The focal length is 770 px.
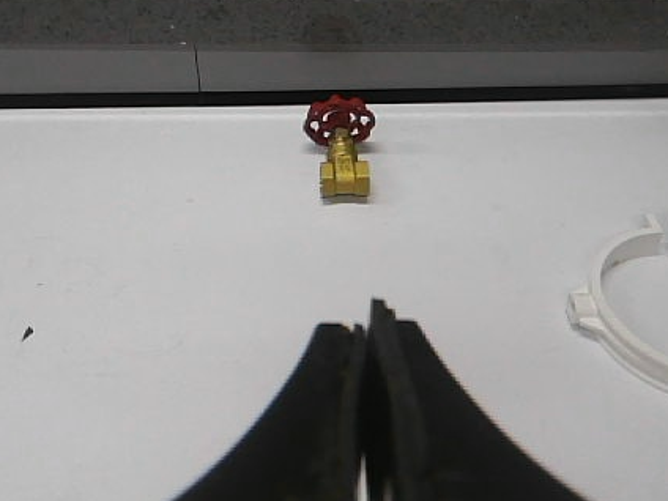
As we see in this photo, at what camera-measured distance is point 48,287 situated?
0.472 m

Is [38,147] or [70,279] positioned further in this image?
[38,147]

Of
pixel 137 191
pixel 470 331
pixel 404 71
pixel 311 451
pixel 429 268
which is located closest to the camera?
pixel 311 451

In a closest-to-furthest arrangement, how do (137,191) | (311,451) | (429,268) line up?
(311,451) < (429,268) < (137,191)

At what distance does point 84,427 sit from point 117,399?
0.069 feet

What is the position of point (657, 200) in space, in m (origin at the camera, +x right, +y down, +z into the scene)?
(0.227, -0.035, 0.535)

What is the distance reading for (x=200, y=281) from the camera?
47.7 cm

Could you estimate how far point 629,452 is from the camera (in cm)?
39.4

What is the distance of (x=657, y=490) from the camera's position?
37.8cm

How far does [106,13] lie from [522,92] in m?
0.333

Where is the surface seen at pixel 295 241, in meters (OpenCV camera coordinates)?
(-0.025, -0.006, 0.504)

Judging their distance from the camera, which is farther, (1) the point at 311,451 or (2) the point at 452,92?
(2) the point at 452,92

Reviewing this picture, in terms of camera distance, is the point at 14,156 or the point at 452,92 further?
the point at 452,92

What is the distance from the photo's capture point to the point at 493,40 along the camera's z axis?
57.9 cm

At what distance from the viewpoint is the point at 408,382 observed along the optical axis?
10.1cm

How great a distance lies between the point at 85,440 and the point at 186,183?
0.205 metres

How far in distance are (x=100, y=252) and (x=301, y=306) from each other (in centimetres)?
13.5

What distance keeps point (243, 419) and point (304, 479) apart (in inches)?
13.32

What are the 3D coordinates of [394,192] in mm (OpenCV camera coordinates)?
(43, -41, 542)

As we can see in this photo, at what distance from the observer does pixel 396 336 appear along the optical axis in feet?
0.385

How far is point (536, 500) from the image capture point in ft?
0.238

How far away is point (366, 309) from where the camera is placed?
463 millimetres

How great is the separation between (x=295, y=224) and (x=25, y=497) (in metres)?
0.225
